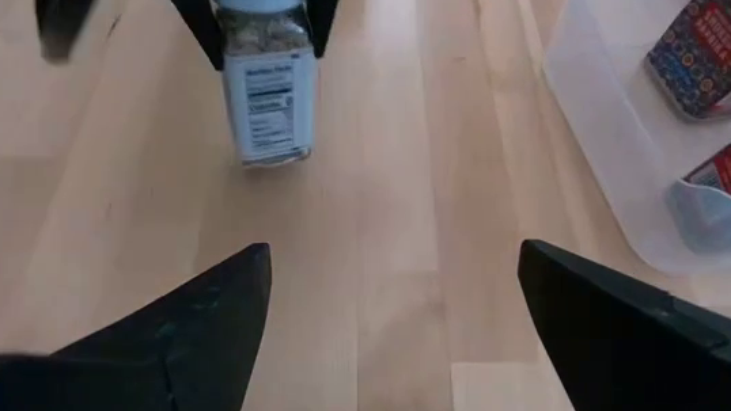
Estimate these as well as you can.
Query: Which is closer: the spot at column 370, row 72, the spot at column 219, row 50?
Result: the spot at column 219, row 50
Query: From the camera's point of view, which is nearer: the spot at column 610, row 380 or the spot at column 594, row 197?
Result: the spot at column 610, row 380
Query: Where along the depth axis is the spot at column 472, row 406, counting from the camera? I need it in cm.
Result: 22.2 cm
Query: depth of the spot at column 78, row 140
I need it in cm.
Result: 28.5 cm
Query: is the camera less than 10 cm away from the spot at column 368, row 223
Return a boolean.
Result: false
Query: How far are the spot at column 78, row 140 and the spot at column 594, row 197 from each other? I need it in cm.
Result: 33.3 cm
Query: how far apart the spot at column 472, row 406 and the spot at column 370, row 72
I need it in cm.
Result: 22.3 cm
